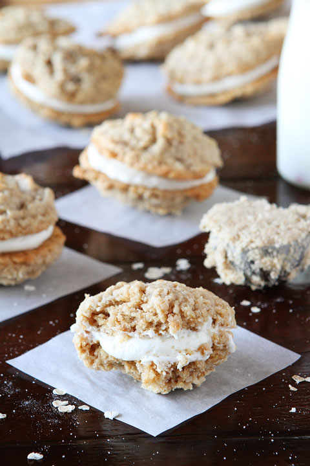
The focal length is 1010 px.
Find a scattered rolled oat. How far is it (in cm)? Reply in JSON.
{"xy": [157, 272], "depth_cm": 54.9}
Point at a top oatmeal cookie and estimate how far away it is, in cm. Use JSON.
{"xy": [154, 308], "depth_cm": 43.4}
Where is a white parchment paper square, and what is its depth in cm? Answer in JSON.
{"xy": [144, 402], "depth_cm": 43.8}
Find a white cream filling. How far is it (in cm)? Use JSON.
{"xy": [157, 345], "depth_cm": 43.3}
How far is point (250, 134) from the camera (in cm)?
74.4
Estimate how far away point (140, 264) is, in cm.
56.0
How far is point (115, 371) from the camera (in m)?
0.458
